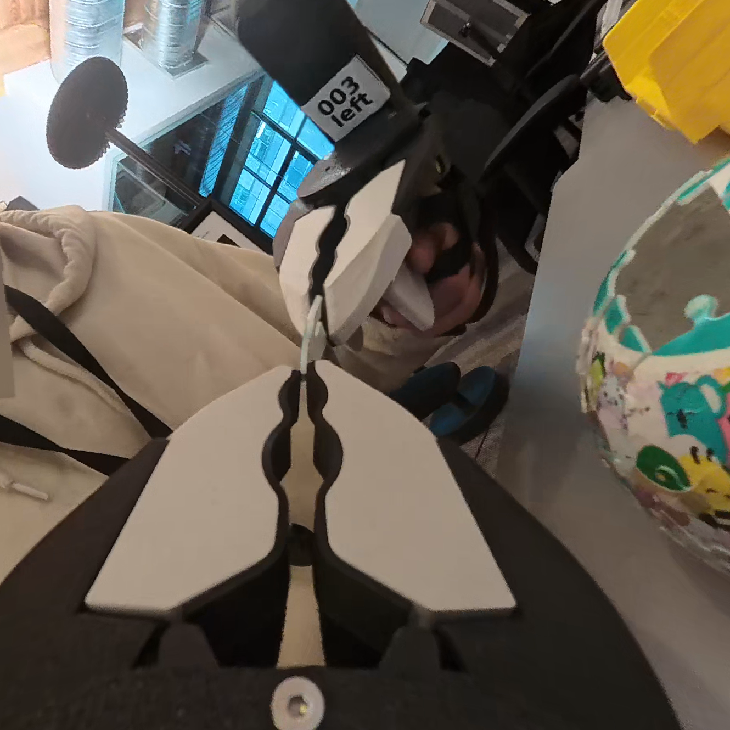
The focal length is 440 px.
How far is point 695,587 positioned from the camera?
0.641 feet

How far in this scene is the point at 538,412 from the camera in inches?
14.27

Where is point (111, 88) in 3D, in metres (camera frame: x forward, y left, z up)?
(1.584, 0.939, 1.001)

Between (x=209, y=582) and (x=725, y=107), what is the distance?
46.9 cm

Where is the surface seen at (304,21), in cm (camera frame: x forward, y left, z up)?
(20.7, 3.0, 15.0)

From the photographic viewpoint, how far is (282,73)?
0.736 feet

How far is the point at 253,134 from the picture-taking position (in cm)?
509.8

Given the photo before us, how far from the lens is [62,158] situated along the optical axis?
1541 millimetres

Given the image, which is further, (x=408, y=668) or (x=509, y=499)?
(x=509, y=499)

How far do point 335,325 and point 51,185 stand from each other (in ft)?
12.043

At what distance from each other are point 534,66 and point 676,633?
1.867m

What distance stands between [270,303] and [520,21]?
1672 millimetres

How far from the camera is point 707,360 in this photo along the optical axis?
10.7cm

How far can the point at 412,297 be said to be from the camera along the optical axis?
0.201m

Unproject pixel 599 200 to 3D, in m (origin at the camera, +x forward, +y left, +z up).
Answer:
(0.539, -0.246, 0.174)

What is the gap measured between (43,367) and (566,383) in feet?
1.222

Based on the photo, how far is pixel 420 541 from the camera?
0.073 meters

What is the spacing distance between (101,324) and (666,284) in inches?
12.82

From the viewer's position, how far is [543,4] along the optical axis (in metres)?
1.926

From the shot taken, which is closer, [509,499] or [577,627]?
[577,627]
